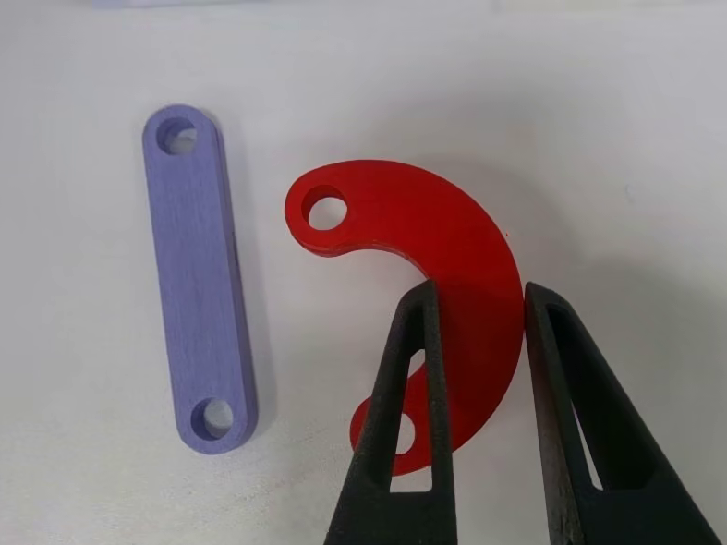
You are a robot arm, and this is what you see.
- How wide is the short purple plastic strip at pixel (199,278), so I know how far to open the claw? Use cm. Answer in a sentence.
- The short purple plastic strip at pixel (199,278) is approximately 2.0 cm in width.
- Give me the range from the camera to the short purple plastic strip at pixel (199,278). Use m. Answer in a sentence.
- In camera coordinates, the short purple plastic strip at pixel (199,278) has a depth of 0.144 m.
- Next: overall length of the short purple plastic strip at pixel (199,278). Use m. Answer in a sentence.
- The estimate for the length of the short purple plastic strip at pixel (199,278) is 0.087 m.
